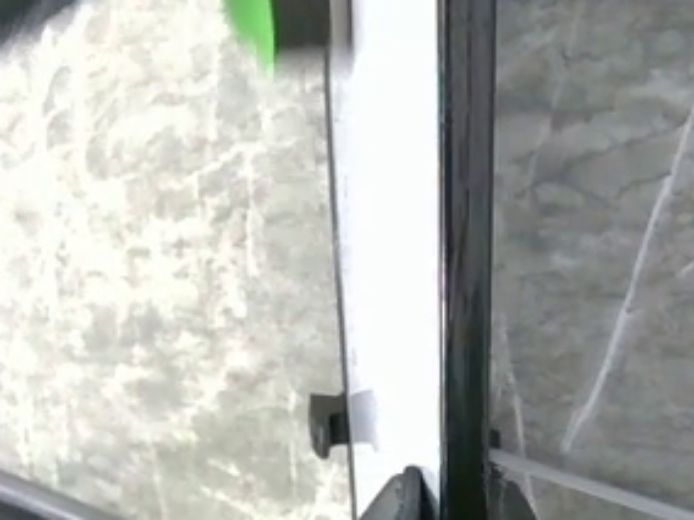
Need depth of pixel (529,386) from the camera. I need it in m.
I'd estimate 0.308 m.
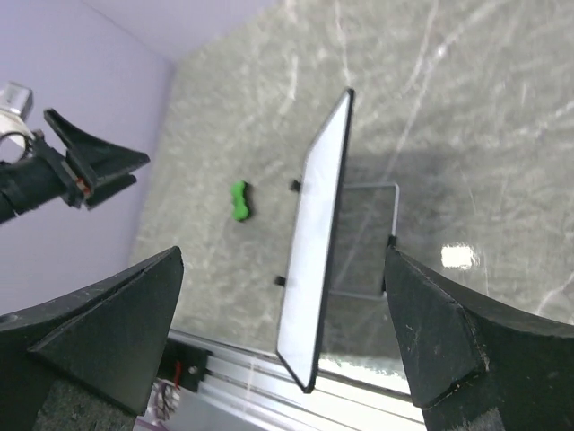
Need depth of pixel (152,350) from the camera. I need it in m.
I'd estimate 0.120 m.
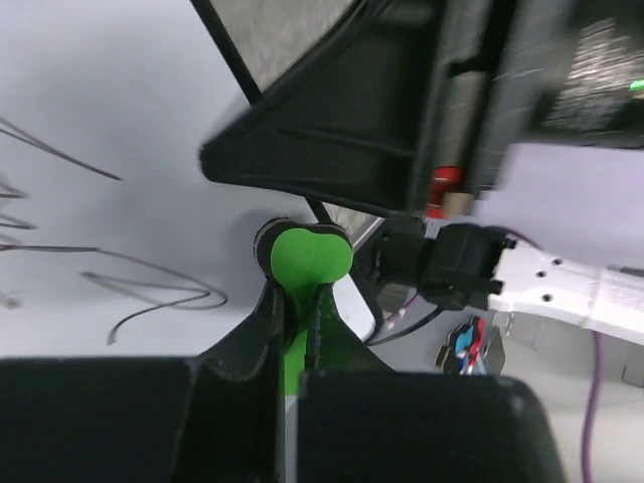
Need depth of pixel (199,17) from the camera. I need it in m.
I'd estimate 0.122 m.
